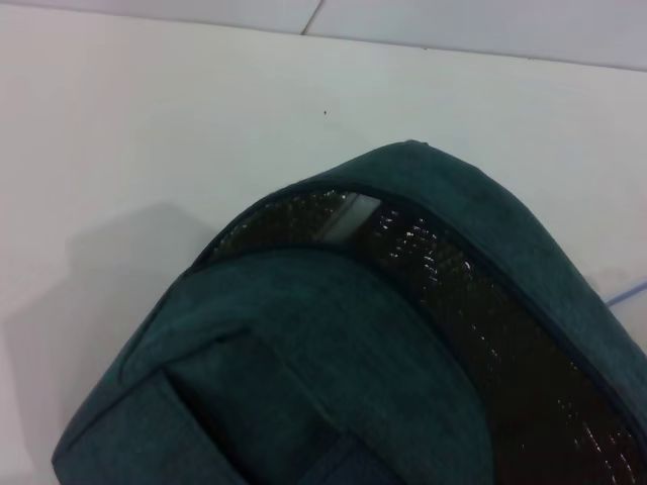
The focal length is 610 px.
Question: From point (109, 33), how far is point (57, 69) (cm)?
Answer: 4.5 cm.

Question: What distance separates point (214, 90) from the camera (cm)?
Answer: 41.0 cm.

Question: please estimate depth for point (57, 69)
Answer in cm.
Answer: 36.2 cm.

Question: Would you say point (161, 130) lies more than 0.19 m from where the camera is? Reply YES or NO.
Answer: YES.

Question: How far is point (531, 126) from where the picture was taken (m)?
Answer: 0.559 m.

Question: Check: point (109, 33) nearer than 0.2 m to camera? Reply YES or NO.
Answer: NO.

